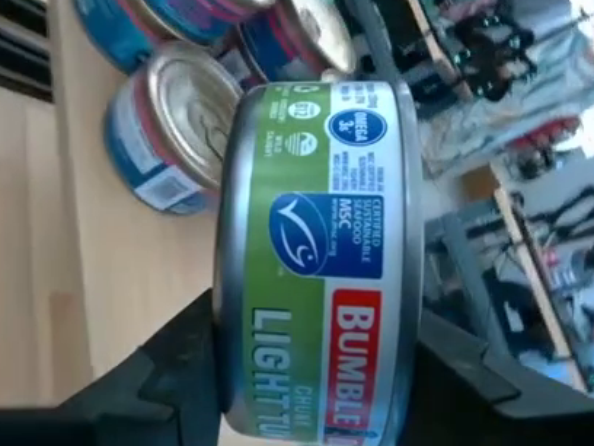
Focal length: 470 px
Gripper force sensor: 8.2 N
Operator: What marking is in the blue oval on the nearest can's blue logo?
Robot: A white fish-like outline
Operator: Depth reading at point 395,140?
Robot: 0.09 m.
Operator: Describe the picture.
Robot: A gripper holds a Bumble Bee chunk light tuna can above a pale wooden surface with more cans on it, with a cluttered room in the blurry background.
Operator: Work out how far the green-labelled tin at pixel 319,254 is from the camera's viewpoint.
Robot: 0.08 m.
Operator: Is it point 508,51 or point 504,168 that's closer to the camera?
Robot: Point 508,51.
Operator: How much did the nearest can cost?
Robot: Can't tell from the photo
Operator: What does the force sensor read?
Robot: The gripper force sensor reads 8.2 N.
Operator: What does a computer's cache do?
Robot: It keeps frequently used data close at hand so it can be accessed faster.
